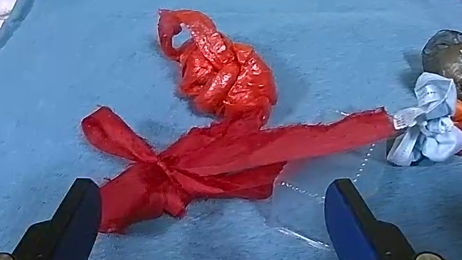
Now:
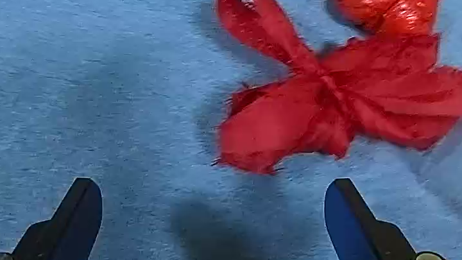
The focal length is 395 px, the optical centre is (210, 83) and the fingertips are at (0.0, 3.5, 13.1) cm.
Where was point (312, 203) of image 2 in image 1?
[164, 251]
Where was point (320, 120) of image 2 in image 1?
[154, 194]
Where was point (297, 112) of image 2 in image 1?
[131, 190]
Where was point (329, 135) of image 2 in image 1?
[163, 203]
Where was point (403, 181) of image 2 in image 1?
[248, 225]
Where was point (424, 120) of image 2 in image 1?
[241, 175]
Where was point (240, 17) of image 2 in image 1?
[102, 135]
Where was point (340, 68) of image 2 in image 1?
[174, 153]
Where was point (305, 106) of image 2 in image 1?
[138, 187]
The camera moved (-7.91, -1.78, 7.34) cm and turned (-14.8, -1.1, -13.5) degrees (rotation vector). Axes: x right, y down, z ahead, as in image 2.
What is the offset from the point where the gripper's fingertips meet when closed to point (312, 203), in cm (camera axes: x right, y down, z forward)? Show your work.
Same point in image 1: (164, 251)
Lens distortion: too large to triangulate
Depth ~ 15.7 cm
Right of the camera ~ 4.3 cm
Down from the camera ~ 5.0 cm
From the fingertips = (right, down, depth) - fingertips = (4.3, 5.0, 15.7) - (0.0, 3.5, 13.1) = (4.3, 1.5, 2.6) cm
Between the fingers? no
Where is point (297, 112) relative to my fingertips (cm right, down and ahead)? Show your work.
Same point in image 1: (131, 190)
Lens distortion: small
Corrected for the turn = (131, 190) rotated by (14.8, 1.1, 13.5) degrees = (131, 67)
Disparity in x = 131 - 297 = -166 px
Pixels from centre = 131 - 210 = -79 px
Depth = (focal length * move right - pixels from centre * move ahead) / disparity = (395 * (-7.91) - (-79) * 7.34) / (-166) = (-3124.45 - (-579.86)) / (-166) = -2544.59 / (-166) = 15.3 cm
Right of the camera = (x - centre x) * depth / focal length = (297 - 210) * 15.3 / 395 = 3.4 cm
Down from the camera = (y - centre y) * depth / focal length = (112 - 83) * 15.3 / 395 = 1.1 cm
From the fingertips = (right, down, depth) - fingertips = (3.4, 1.1, 15.3) - (0.0, 3.5, 13.1) = (3.4, -2.4, 2.2) cm
Between the fingers? no
